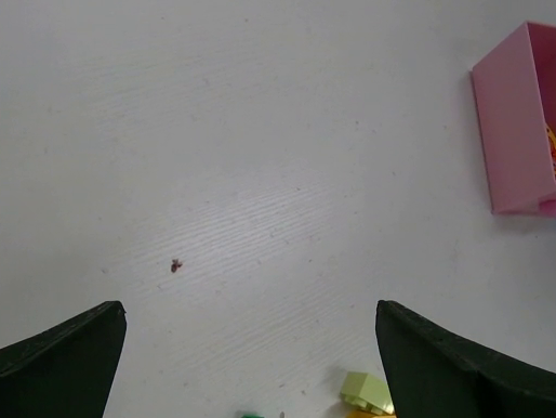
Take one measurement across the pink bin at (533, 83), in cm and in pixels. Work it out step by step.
Real span: about 18.0 cm
Opposite edges: (526, 23), (555, 215)
Apparent span = sqrt((555 - 526)^2 + (215 - 23)^2) = 194 px
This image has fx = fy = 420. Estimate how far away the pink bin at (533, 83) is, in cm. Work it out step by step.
Distance from the camera = focal length * real span / apparent span = 420 * 18.0 / 194 = 39.0 cm
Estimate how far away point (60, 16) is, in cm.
34.0
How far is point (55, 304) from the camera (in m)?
0.297
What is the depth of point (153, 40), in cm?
35.8
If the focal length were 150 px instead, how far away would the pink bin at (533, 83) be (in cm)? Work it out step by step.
Distance from the camera = focal length * real span / apparent span = 150 * 18.0 / 194 = 13.9 cm
